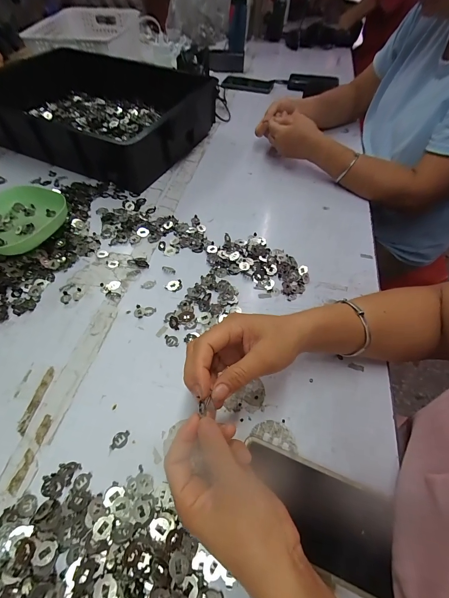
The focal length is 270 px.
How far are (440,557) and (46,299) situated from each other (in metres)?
0.51

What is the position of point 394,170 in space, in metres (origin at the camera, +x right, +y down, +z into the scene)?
(0.327, -0.244, 0.555)

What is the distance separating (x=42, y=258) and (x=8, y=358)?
0.555 ft

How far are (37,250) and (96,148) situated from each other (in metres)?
0.25

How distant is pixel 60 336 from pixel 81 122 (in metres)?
0.55

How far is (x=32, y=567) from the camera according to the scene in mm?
220

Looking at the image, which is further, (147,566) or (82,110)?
(82,110)

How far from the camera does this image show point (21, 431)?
0.965ft

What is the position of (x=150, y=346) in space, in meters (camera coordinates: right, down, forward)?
(-0.100, 0.066, 0.362)

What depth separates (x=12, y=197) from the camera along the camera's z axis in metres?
0.48

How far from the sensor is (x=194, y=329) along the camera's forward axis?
1.250 feet

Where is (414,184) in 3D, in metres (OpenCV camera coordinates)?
(0.349, -0.207, 0.531)

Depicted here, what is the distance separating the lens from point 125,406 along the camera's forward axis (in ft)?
1.02

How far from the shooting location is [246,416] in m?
0.31

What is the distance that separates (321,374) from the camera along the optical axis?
1.133 feet

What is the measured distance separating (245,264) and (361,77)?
0.68 m

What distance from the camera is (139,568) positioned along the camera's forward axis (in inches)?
8.47

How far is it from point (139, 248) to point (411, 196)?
0.52 meters

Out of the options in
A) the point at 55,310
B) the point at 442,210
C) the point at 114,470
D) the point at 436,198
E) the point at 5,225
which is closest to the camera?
the point at 114,470

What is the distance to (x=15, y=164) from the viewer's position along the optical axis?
0.64 meters

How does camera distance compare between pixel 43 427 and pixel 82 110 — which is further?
pixel 82 110

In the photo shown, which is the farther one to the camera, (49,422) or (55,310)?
(55,310)

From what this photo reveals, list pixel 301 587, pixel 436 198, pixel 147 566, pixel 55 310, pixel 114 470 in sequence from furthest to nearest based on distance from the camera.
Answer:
pixel 436 198, pixel 55 310, pixel 114 470, pixel 147 566, pixel 301 587
